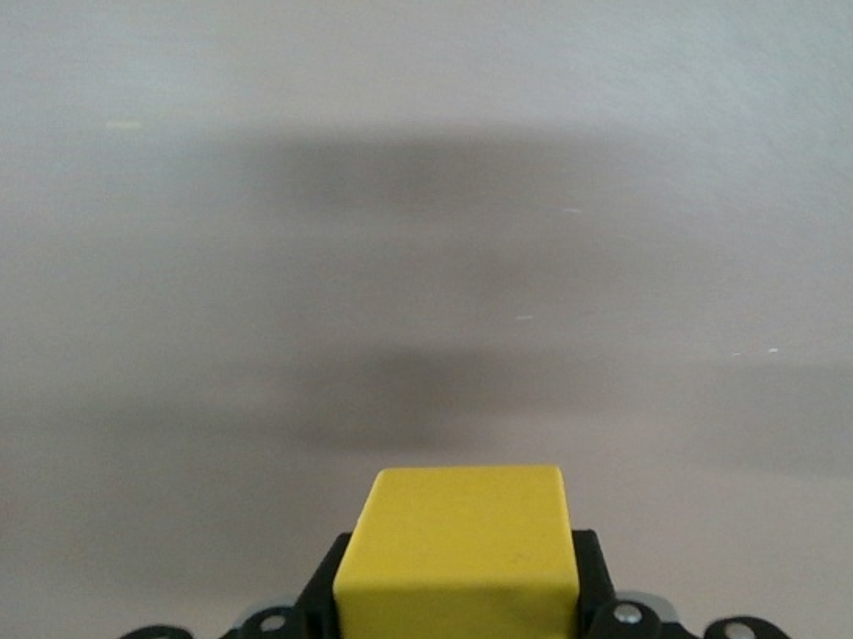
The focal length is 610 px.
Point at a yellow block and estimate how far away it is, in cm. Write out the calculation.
Location: (459, 586)
Edges: (335, 589), (577, 589)
Span in pixels = 577 - 335 = 242 px
True span: about 4.8 cm
Depth = focal length * true span / span in pixels = 610 * 4.8 / 242 = 12.1 cm
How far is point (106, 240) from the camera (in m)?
0.294
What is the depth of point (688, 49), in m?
0.242
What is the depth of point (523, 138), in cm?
25.9
